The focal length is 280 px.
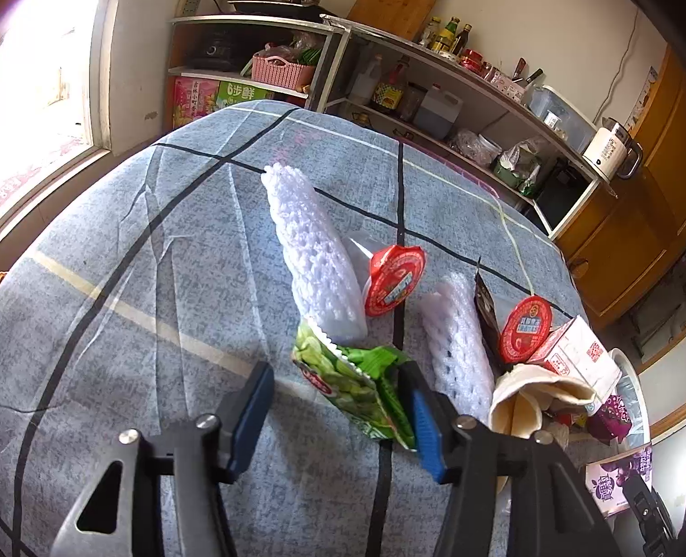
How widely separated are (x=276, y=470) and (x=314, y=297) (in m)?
0.080

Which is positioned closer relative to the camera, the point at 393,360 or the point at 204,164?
the point at 393,360

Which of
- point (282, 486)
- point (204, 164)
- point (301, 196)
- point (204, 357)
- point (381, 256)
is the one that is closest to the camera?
point (282, 486)

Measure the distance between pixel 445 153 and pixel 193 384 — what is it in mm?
1262

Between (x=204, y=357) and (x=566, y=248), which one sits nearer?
(x=204, y=357)

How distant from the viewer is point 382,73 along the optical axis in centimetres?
91.2

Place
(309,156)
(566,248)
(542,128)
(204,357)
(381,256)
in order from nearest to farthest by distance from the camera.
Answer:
(204,357), (381,256), (309,156), (542,128), (566,248)

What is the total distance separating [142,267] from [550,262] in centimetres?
46.7

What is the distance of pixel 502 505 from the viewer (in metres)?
0.094

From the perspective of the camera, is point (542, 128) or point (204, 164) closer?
point (204, 164)

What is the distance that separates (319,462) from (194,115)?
4.460 feet

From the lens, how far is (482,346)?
13.2 centimetres

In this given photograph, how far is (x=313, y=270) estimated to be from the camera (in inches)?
5.20

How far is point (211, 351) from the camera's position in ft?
0.377

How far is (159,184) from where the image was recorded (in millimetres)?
167

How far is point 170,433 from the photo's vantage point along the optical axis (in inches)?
2.41

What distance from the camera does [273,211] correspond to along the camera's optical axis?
15.1cm

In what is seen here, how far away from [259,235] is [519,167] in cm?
126.7

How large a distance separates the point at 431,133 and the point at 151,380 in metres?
1.248

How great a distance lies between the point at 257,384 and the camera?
0.092 metres

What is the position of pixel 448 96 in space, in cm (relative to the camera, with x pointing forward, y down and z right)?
(92.1, -76.6, 44.4)

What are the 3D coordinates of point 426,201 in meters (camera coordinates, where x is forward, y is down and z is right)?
(0.282, -0.083, 0.089)

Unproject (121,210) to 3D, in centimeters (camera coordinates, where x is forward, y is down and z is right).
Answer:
(14.1, -5.0, -14.9)
